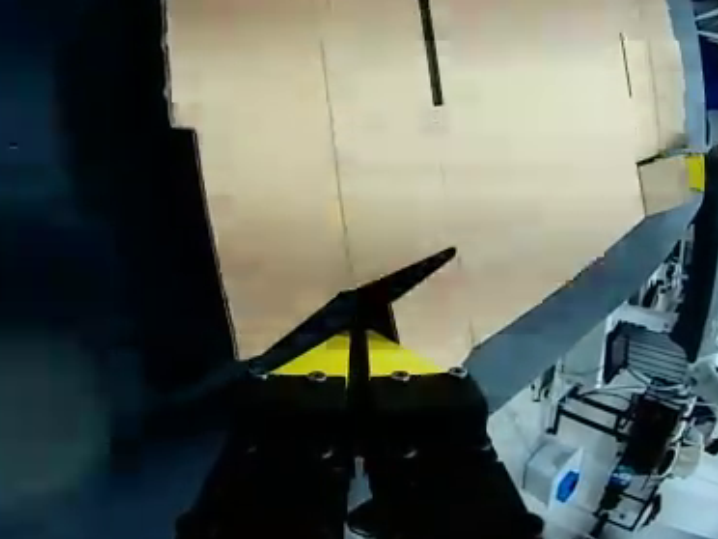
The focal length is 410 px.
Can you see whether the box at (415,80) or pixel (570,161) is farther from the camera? Pixel (570,161) lies farther out.
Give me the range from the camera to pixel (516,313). About 16.1 cm.
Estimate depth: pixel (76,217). 7.1 cm or so.
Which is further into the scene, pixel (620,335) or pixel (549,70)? pixel (620,335)
